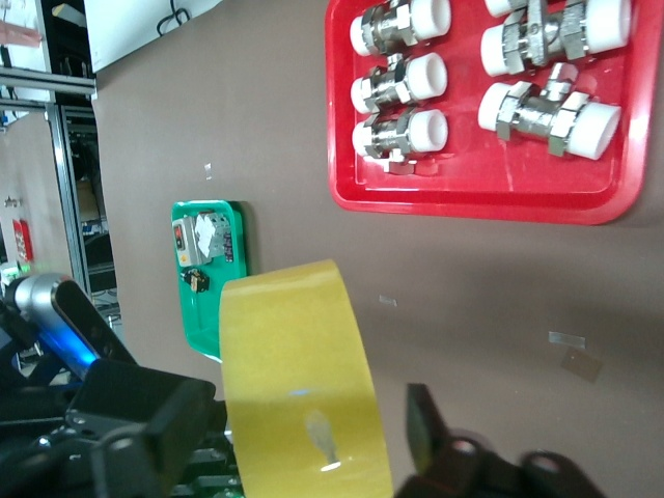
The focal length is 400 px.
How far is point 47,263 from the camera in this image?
6.543ft

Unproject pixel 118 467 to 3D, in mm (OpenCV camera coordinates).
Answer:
(-55, 55, 100)

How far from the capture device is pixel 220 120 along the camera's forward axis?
2.407 ft

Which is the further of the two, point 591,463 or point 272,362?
point 591,463

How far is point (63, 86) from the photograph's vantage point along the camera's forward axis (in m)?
1.21

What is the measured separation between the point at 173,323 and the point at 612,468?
94.2cm

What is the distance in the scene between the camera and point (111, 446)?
106 mm

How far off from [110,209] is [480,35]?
122.5cm

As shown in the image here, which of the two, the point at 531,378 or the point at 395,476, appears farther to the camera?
the point at 395,476

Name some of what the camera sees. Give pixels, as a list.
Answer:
- yellow band (301,384)

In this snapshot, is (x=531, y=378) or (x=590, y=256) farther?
(x=531, y=378)

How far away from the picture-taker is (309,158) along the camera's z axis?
0.58 m

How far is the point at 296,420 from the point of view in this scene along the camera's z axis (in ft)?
0.52

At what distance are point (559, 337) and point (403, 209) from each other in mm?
203

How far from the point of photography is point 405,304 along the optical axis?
500 mm

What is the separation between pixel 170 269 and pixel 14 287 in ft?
2.14

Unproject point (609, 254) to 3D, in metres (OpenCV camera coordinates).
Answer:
(0.234, 0.004, 0.339)

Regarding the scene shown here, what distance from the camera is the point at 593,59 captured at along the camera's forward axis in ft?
1.02
